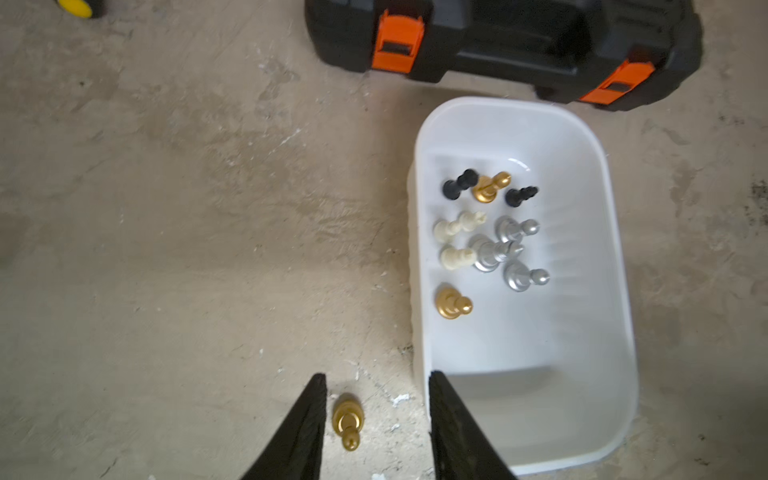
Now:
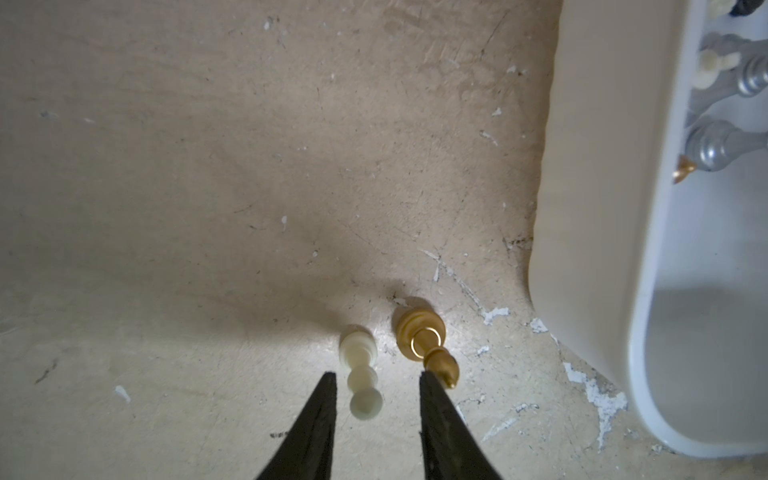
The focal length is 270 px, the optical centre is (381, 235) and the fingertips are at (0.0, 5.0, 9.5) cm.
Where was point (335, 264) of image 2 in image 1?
[292, 375]
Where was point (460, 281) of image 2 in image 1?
[373, 378]
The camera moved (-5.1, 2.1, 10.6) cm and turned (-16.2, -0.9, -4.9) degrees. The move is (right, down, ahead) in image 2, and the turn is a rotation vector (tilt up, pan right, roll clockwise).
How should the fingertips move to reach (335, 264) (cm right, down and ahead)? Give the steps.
Same point in image 1: (292, 375)
Lens distortion: small
Corrected for the turn = (292, 375) rotated by (16.2, 0.9, 4.9) degrees = (297, 281)
Shift in x = 297 - 335 = -38 px
Pixels from centre = 297 - 381 = -84 px
Depth = (focal length * move right - pixels from centre * move ahead) / shift = (270 * (-5.1) - (-84) * 10.6) / (-38) = (-1377 - (-890.4)) / (-38) = -486.6 / (-38) = 12.8 cm
Right of the camera = (x - centre x) * depth / focal length = (335 - 381) * 12.8 / 270 = -2.2 cm
Down from the camera = (y - centre y) * depth / focal length = (264 - 235) * 12.8 / 270 = 1.4 cm
From the fingertips = (right, down, depth) - fingertips = (-2.2, 1.4, 12.8) - (0.0, 5.0, 9.5) = (-2.2, -3.6, 3.3) cm
Between the fingers? no
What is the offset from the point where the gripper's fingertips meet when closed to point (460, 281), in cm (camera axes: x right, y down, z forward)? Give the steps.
Same point in image 1: (373, 378)
Lens distortion: small
Corrected for the turn = (373, 378) rotated by (16.2, 0.9, 4.9) degrees = (370, 290)
Shift in x = 370 - 460 = -90 px
Pixels from centre = 370 - 381 = -11 px
Depth = (focal length * move right - pixels from centre * move ahead) / shift = (270 * (-5.1) - (-11) * 10.6) / (-90) = (-1377 - (-116.6)) / (-90) = -1260.4 / (-90) = 14.0 cm
Right of the camera = (x - centre x) * depth / focal length = (460 - 381) * 14.0 / 270 = 4.1 cm
Down from the camera = (y - centre y) * depth / focal length = (281 - 235) * 14.0 / 270 = 2.4 cm
From the fingertips = (right, down, depth) - fingertips = (4.1, 2.4, 14.0) - (0.0, 5.0, 9.5) = (4.1, -2.6, 4.5) cm
Between the fingers? no
